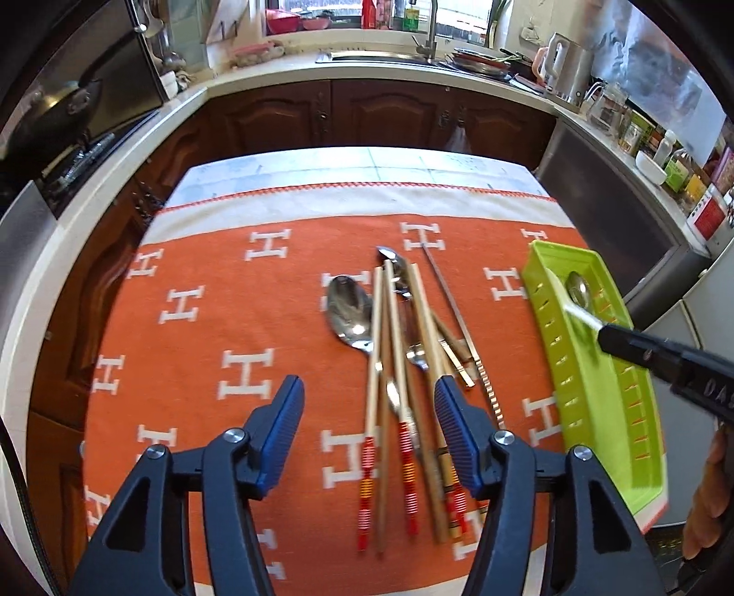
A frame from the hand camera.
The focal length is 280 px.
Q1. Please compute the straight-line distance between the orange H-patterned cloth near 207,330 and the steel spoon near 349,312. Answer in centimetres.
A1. Close to 13.6 cm.

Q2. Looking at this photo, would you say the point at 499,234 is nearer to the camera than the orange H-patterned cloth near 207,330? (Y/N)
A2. N

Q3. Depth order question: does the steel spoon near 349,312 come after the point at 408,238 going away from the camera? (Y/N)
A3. N

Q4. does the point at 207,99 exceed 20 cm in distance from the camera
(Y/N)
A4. Y

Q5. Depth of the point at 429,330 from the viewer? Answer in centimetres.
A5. Depth: 23.1 cm.

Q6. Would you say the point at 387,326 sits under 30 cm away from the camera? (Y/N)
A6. Y

